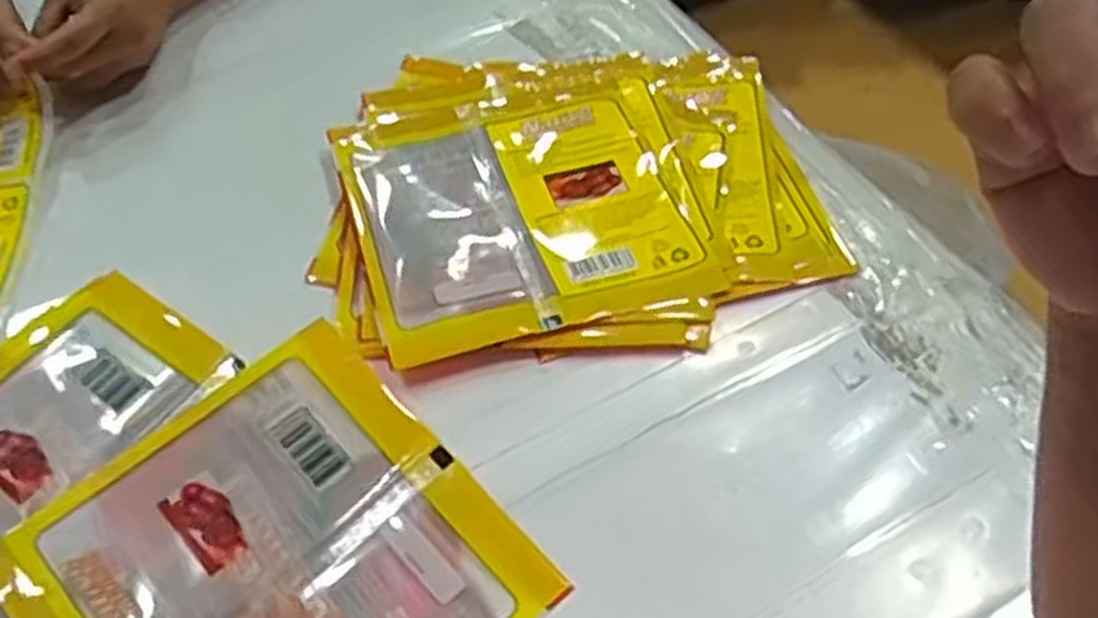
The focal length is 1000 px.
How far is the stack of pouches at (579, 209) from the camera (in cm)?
55.7
